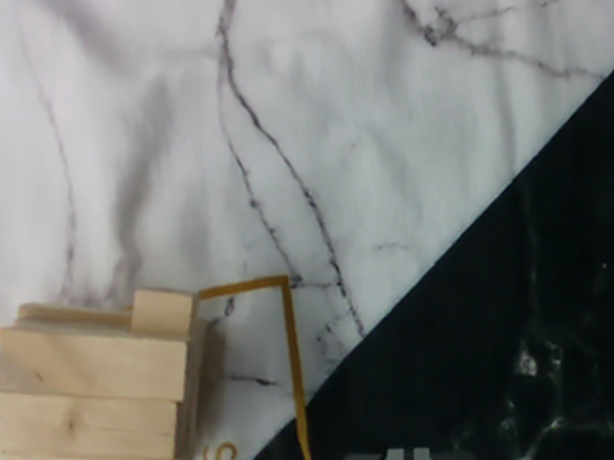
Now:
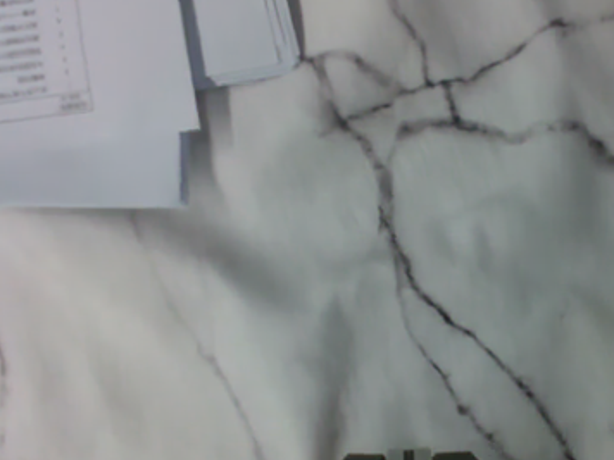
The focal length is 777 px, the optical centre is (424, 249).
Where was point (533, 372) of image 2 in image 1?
[319, 187]
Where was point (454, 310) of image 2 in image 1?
[263, 116]
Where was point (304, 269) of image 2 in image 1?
[145, 50]
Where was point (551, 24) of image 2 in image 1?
out of view
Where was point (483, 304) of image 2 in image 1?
[290, 118]
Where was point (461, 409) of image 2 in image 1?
[253, 202]
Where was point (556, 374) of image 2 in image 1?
[337, 192]
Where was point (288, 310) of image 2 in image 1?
[123, 81]
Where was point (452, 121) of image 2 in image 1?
out of view
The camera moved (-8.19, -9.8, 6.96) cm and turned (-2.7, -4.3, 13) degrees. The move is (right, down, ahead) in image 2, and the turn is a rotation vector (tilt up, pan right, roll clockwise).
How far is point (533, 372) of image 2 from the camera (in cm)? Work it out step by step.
Same point in image 1: (319, 187)
Lens distortion: small
Corrected for the turn = (319, 187) rotated by (2.7, 4.3, -13) degrees = (362, 170)
Shift in y = 170 - 372 = -202 px
Pixels from centre = 170 - 249 = -79 px
Depth = (focal length * move down - pixels from centre * move ahead) / shift = (777 * (-9.8) - (-79) * 6.96) / (-202) = (-7614.6 - (-549.84)) / (-202) = -7064.76 / (-202) = 35.0 cm
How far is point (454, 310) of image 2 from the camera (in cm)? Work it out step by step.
Same point in image 1: (263, 116)
Lens distortion: small
Corrected for the turn = (263, 116) rotated by (2.7, 4.3, -13) degrees = (292, 113)
Shift in y = 113 - 310 = -197 px
Pixels from centre = 113 - 249 = -136 px
Depth = (focal length * move down - pixels from centre * move ahead) / shift = (777 * (-9.8) - (-136) * 6.96) / (-197) = (-7614.6 - (-946.56)) / (-197) = -6668.04 / (-197) = 33.8 cm
